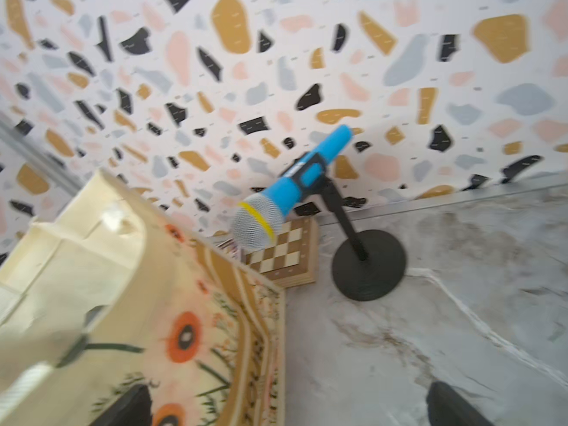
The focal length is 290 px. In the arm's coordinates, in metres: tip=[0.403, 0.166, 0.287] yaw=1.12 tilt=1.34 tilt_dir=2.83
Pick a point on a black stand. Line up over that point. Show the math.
Black stand: pixel (369, 267)
Going straight down, the gripper lands: below the picture
Gap right in the picture ≈ -0.008 m
Gap up in the picture ≈ 0.250 m
Picture right, in the arm's axes = (cos(yaw), sin(yaw)) = (cos(1.12), sin(1.12)) = (0.436, 0.900)
Picture up, in the arm's axes = (-sin(yaw), cos(yaw)) = (-0.900, 0.436)
Move = gap right × picture right + gap up × picture up = -0.008 × (0.436, 0.900) + 0.250 × (-0.900, 0.436) = (-0.228, 0.102) m
New position = tip + move = (0.403, 0.166) + (-0.228, 0.102) = (0.175, 0.268) m
Length of the move = √((-0.228)² + 0.102²) = 0.250 m
Lined up before moving (within 0.02 m)? 0.250 ≥ 0.02, so no
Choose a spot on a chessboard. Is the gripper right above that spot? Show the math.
Chessboard: pixel (281, 253)
Going straight down, the gripper lands: below the picture
Gap right in the picture ≈ -0.146 m
Gap up in the picture ≈ 0.322 m
Picture right, in the arm's axes = (cos(yaw), sin(yaw)) = (cos(1.12), sin(1.12)) = (0.436, 0.900)
Picture up, in the arm's axes = (-sin(yaw), cos(yaw)) = (-0.900, 0.436)
Move = gap right × picture right + gap up × picture up = -0.146 × (0.436, 0.900) + 0.322 × (-0.900, 0.436) = (-0.353, 0.009) m
New position = tip + move = (0.403, 0.166) + (-0.353, 0.009) = (0.050, 0.175) m
Length of the move = √((-0.353)² + 0.009²) = 0.353 m
Lined up (within 0.02 m)? 0.353 ≥ 0.02, so no
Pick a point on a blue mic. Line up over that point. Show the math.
Blue mic: pixel (285, 190)
Going straight down, the gripper lands: below the picture
Gap right in the picture ≈ -0.041 m
Gap up in the picture ≈ 0.215 m
Picture right, in the arm's axes = (cos(yaw), sin(yaw)) = (cos(1.12), sin(1.12)) = (0.436, 0.900)
Picture up, in the arm's axes = (-sin(yaw), cos(yaw)) = (-0.900, 0.436)
Move = gap right × picture right + gap up × picture up = -0.041 × (0.436, 0.900) + 0.215 × (-0.900, 0.436) = (-0.211, 0.057) m
New position = tip + move = (0.403, 0.166) + (-0.211, 0.057) = (0.192, 0.223) m
Length of the move = √((-0.211)² + 0.057²) = 0.219 m
Lined up before moving (within 0.02 m)? 0.219 ≥ 0.02, so no
